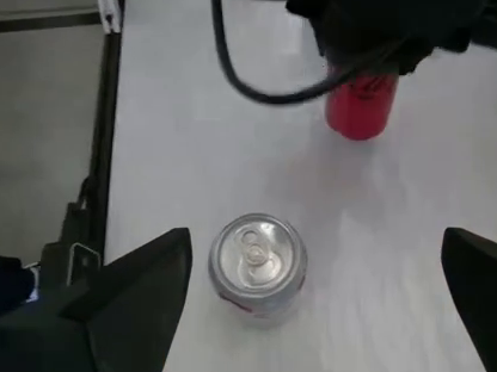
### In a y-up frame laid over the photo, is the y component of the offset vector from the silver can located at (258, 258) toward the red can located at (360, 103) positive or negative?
positive

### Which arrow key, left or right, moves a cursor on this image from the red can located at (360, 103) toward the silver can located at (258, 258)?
left

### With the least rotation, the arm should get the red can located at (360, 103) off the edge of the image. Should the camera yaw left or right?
left

